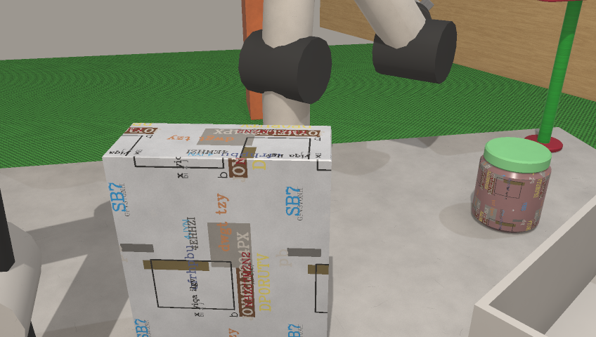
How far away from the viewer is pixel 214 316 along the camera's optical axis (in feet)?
1.34

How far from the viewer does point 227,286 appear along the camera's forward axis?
39.4 centimetres

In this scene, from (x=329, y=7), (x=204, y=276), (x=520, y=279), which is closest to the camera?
(x=520, y=279)

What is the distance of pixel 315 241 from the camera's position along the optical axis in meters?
0.37

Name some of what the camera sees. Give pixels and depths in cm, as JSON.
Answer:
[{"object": "jar", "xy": [512, 184], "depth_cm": 57.6}]

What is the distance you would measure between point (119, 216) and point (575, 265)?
0.39m

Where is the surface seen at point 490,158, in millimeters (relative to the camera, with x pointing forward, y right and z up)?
(589, 221, 12)

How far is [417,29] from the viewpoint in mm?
668

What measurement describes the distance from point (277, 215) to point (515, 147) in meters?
0.36

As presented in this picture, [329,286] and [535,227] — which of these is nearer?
[329,286]

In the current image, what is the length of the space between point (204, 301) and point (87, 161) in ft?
8.04

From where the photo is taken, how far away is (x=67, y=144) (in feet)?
9.27

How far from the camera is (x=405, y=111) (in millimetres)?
3256

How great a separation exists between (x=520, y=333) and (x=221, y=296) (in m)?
0.21

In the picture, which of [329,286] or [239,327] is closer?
[239,327]

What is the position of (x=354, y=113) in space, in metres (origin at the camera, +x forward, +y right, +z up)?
(3.238, 0.356, 0.347)

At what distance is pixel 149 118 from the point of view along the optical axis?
10.420 feet

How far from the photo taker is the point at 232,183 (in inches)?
13.93
